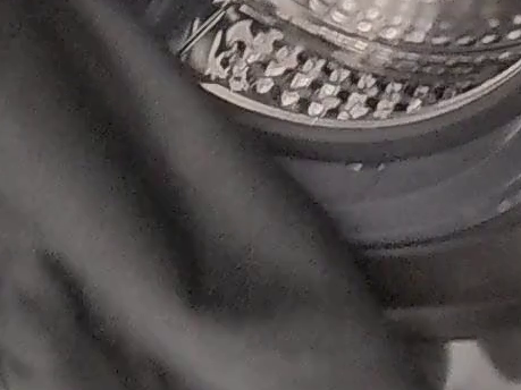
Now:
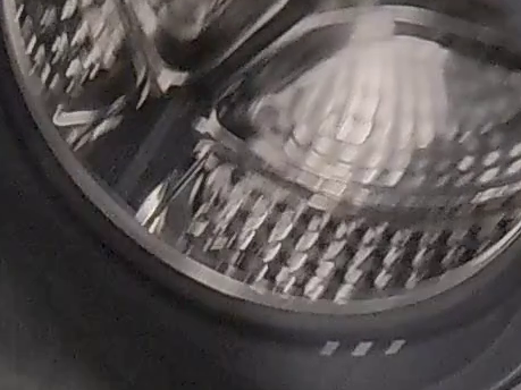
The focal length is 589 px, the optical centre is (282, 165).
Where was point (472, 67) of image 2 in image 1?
out of view
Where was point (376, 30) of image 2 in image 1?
out of view
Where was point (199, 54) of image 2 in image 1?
out of view
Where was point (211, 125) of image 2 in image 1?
out of view
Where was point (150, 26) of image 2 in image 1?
out of view
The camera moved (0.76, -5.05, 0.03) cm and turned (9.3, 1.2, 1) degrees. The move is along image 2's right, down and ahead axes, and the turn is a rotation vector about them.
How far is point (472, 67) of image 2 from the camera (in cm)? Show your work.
Same point in image 1: out of view, so can't triangulate
Depth by eye: about 45.5 cm
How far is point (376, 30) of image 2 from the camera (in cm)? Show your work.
Same point in image 1: out of view, so can't triangulate
Depth by eye: about 46.7 cm
